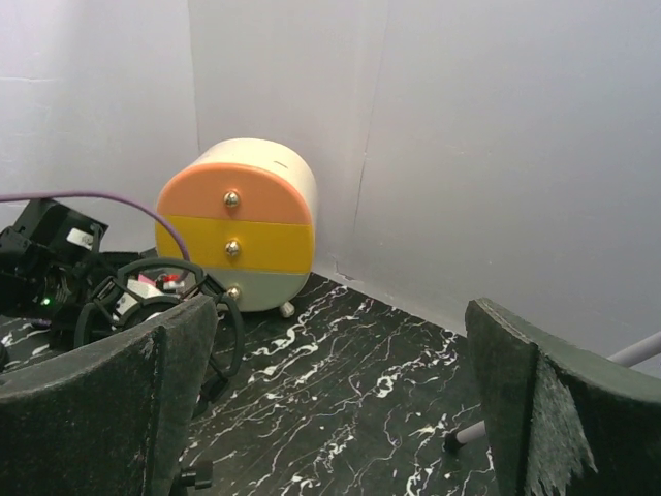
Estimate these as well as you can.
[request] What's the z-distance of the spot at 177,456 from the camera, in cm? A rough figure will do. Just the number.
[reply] 12
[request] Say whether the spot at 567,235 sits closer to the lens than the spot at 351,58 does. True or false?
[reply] true
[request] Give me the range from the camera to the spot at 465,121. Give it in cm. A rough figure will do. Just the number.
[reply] 64
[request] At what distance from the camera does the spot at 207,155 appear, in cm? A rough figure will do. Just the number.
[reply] 67
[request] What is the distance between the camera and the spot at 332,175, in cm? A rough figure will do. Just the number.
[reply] 81
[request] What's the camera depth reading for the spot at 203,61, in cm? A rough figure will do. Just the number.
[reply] 91
